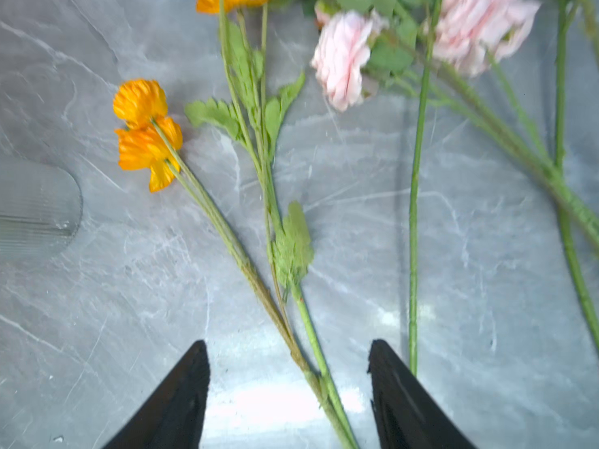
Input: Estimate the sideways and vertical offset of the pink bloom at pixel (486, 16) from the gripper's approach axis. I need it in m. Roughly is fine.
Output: It's 0.15 metres right and 0.11 metres up.
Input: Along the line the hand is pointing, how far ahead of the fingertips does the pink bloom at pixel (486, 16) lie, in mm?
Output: Something like 173 millimetres.
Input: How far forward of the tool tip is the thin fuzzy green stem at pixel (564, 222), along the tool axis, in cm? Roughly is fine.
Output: 12 centimetres in the pointing direction.
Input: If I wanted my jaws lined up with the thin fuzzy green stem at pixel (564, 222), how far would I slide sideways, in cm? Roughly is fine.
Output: My estimate is 22 centimetres right.
